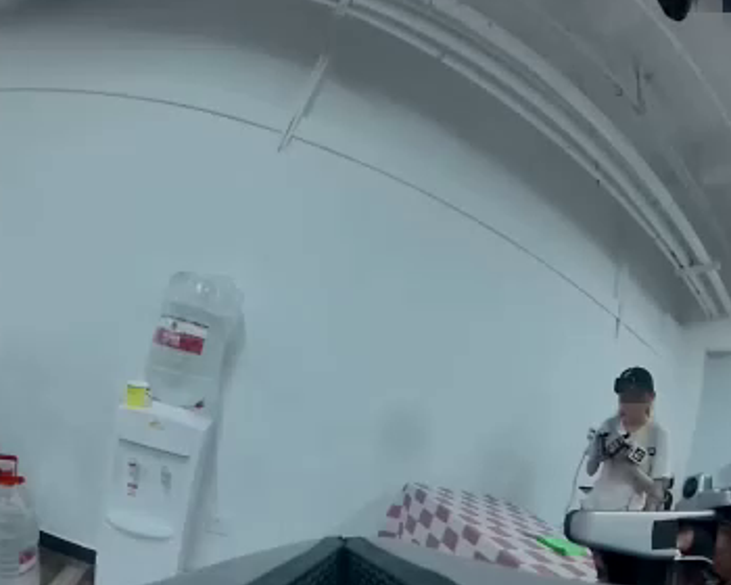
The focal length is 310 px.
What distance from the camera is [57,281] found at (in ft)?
3.31

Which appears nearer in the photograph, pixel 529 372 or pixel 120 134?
pixel 120 134

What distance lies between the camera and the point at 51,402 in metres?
0.88

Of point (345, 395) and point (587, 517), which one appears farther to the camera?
point (345, 395)

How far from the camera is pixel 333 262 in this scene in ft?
4.62

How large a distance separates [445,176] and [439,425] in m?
1.30

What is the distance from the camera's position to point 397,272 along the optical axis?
150.1 cm

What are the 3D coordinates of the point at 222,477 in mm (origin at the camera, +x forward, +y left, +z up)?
(1038, 585, -723)

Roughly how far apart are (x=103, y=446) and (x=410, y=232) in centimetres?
166.7

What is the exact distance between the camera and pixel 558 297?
1.88 metres

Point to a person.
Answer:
[629,462]

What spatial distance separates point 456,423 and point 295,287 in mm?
1001

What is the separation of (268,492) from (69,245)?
1369mm

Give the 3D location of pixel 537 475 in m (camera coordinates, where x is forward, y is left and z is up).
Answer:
(1.563, -1.077, -1.029)

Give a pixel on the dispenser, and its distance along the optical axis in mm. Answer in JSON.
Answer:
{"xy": [159, 483], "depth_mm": 760}

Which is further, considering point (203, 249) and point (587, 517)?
point (203, 249)

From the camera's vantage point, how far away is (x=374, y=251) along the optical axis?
148.8 centimetres

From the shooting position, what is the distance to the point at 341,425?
1248 millimetres

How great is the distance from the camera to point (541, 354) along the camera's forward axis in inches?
68.19
